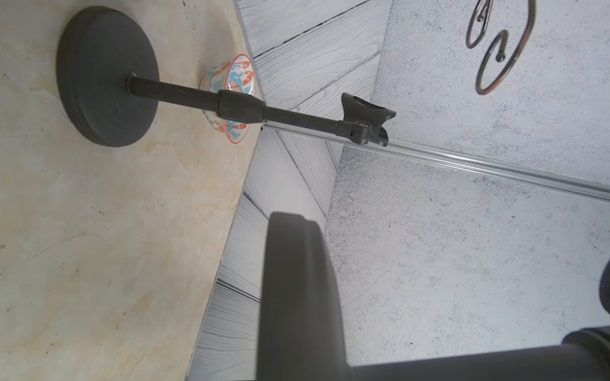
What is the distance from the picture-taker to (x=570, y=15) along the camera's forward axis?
46.6 cm

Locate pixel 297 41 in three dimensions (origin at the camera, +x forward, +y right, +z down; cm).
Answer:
(61.7, -1.4, -26.2)

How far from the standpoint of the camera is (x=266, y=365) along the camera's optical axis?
7.1 centimetres

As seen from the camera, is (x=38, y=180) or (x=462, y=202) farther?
(x=462, y=202)

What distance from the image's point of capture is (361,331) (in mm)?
737

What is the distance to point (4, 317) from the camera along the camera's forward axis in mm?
245

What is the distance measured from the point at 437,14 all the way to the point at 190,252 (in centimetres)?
54.0

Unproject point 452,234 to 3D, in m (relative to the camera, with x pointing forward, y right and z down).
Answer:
(0.798, 0.370, 0.105)

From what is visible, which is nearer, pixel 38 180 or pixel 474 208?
pixel 38 180

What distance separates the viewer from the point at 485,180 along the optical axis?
83.5 centimetres

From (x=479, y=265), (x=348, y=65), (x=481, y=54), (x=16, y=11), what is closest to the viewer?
(x=16, y=11)

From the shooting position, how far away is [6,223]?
236mm

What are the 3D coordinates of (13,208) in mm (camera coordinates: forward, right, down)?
(239, -224, 14)

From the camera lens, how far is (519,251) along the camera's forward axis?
782 mm

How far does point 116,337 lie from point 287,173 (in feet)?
1.811

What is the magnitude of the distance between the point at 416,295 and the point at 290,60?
22.79 inches

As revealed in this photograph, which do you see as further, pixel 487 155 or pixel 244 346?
pixel 487 155

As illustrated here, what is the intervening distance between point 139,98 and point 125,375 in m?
0.349

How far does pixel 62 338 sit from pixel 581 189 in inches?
41.93

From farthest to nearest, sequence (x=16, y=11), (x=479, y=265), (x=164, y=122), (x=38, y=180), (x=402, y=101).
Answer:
1. (x=479, y=265)
2. (x=402, y=101)
3. (x=164, y=122)
4. (x=38, y=180)
5. (x=16, y=11)

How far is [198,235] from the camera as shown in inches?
22.20

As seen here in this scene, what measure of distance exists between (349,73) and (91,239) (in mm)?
538

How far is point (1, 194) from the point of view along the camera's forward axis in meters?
0.229
